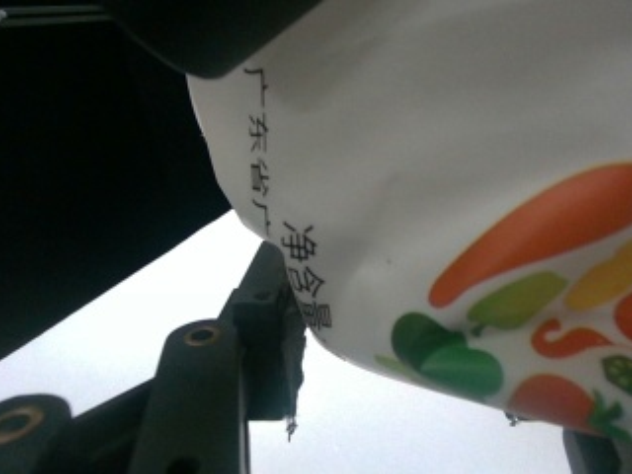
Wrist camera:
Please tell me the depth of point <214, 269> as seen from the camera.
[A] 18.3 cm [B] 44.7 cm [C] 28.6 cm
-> B
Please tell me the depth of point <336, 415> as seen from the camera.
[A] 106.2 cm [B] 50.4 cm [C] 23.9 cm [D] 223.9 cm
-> C
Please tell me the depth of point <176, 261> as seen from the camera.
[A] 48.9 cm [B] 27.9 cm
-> A
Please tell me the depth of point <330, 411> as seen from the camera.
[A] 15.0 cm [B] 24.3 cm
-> B
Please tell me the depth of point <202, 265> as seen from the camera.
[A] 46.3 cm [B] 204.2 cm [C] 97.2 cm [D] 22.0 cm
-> A
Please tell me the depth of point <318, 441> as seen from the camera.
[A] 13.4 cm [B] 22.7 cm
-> B
